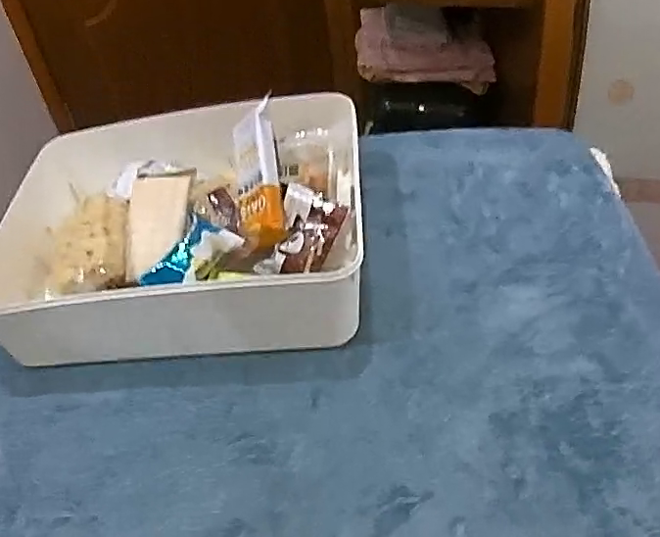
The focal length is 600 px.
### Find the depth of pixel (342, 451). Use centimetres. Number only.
39.3

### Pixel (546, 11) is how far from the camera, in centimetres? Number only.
84.6

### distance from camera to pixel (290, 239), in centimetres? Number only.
48.2

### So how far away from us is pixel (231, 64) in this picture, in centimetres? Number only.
163.9

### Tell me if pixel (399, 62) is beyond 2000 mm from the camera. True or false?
false

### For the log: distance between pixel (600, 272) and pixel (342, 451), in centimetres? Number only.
27.8

